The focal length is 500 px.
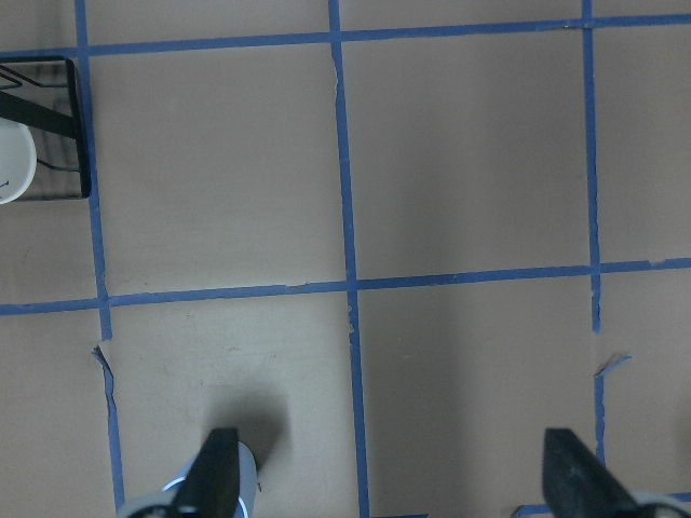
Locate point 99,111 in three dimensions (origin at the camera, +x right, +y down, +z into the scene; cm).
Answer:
(-24.0, -14.0, 47.7)

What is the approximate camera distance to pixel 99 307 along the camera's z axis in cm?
48.7

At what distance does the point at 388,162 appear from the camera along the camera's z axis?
1.593 ft

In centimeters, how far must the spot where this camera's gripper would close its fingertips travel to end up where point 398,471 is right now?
37.7

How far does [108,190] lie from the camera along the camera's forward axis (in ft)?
1.579

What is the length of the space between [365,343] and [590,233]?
0.247 m

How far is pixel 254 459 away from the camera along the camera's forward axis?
49.7cm

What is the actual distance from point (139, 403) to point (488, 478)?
35.6 cm

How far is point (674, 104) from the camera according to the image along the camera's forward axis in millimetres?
488

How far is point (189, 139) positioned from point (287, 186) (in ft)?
0.341

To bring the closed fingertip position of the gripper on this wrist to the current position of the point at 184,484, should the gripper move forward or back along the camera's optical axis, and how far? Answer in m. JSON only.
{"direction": "back", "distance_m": 0.045}

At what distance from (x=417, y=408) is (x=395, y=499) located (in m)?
0.095

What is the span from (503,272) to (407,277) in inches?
3.75

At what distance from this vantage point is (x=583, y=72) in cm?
48.5

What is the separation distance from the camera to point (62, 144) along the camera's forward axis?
0.473 m

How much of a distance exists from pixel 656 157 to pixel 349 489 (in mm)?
450

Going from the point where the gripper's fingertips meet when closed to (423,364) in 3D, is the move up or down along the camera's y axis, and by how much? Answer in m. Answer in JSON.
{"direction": "down", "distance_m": 0.047}

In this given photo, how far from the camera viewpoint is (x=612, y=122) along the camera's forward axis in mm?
488

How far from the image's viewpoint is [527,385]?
19.67 inches

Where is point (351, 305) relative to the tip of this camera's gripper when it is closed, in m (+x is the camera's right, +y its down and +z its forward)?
(-0.011, -0.011, 0.332)

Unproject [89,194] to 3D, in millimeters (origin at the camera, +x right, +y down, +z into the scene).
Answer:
(-251, -61, 480)

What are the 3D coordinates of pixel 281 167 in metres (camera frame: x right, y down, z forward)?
(-0.067, -0.088, 0.484)
